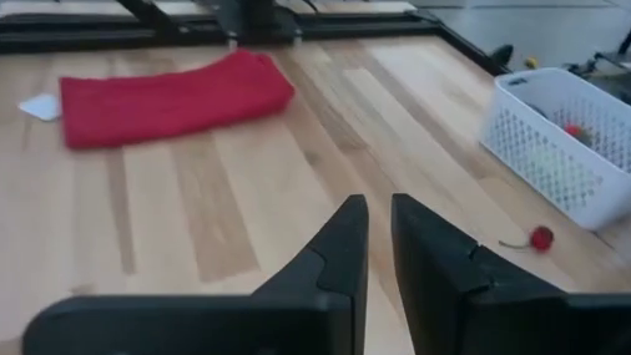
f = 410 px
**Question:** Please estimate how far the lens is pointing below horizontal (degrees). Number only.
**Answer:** 43

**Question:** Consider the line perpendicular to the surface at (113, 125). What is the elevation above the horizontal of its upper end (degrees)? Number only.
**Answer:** 83

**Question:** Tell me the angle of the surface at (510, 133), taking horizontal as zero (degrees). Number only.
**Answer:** 86

